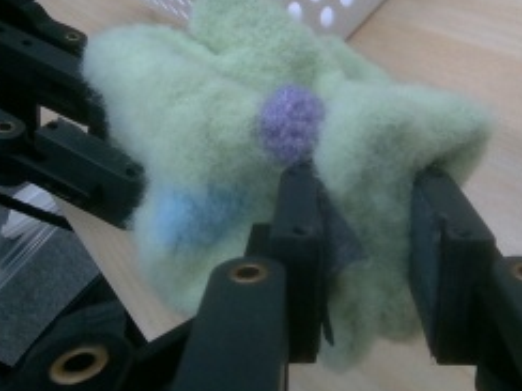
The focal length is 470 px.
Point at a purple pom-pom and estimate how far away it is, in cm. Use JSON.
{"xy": [292, 116], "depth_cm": 9.0}
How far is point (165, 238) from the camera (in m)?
0.103
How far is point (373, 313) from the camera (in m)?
0.094
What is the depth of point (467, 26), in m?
0.217
